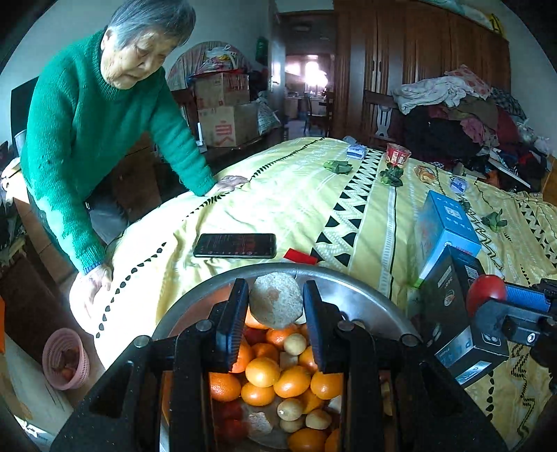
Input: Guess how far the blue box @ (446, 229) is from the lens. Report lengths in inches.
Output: Estimated at 9.8in.
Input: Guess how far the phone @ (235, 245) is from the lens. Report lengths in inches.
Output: Estimated at 16.6in.
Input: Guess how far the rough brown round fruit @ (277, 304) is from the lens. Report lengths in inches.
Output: Estimated at 4.4in.
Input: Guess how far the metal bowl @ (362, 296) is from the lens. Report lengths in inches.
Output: Estimated at 10.0in.
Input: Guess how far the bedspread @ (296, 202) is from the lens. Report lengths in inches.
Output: Estimated at 22.7in.
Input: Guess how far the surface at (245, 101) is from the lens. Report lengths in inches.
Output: Estimated at 62.1in.
